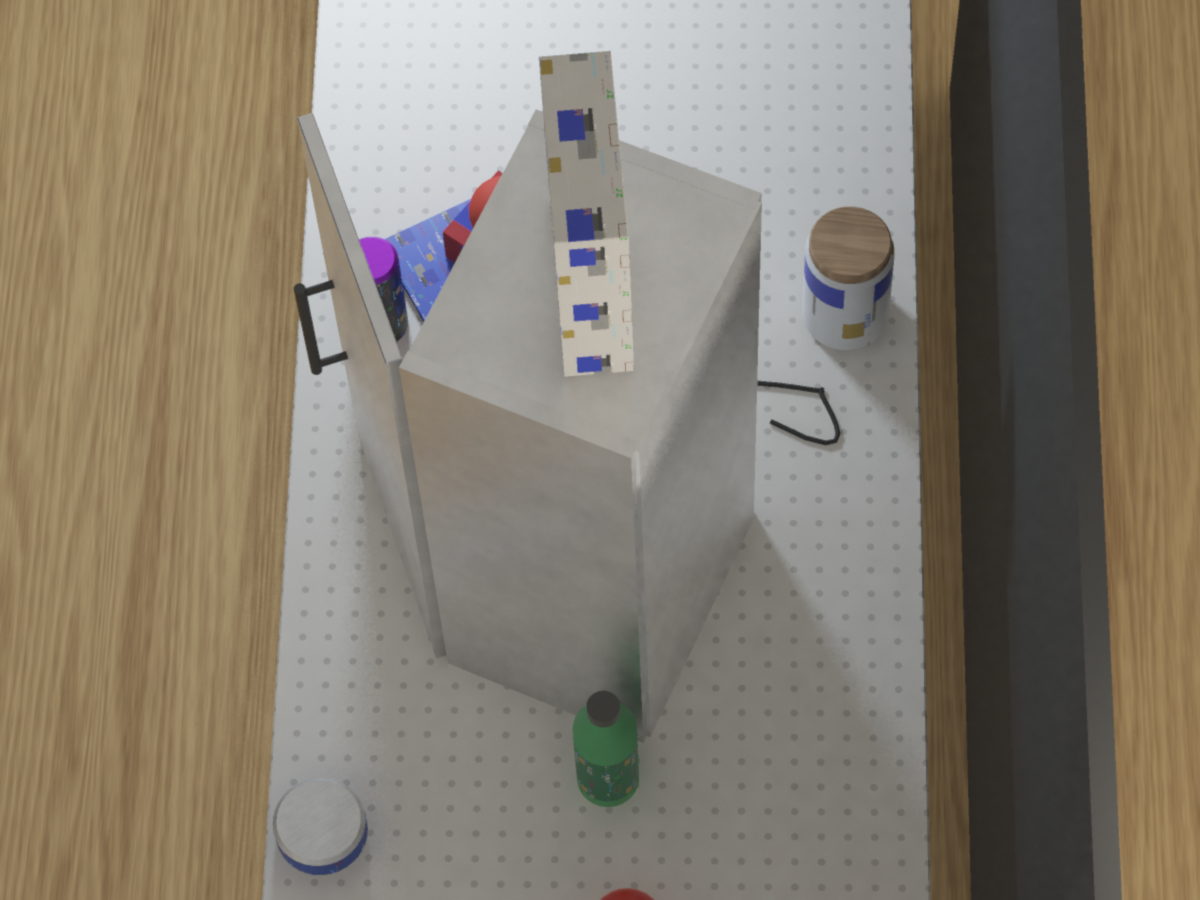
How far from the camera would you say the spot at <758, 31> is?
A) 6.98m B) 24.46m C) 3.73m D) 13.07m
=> C
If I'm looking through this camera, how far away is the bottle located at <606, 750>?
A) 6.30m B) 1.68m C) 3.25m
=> C
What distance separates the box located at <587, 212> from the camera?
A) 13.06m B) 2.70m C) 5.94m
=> B
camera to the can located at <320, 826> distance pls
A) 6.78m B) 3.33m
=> B
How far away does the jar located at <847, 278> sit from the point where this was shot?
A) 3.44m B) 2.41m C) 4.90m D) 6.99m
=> A
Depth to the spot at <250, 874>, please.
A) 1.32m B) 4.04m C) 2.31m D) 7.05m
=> B
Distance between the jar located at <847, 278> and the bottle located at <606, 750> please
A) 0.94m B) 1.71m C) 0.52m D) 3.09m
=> C
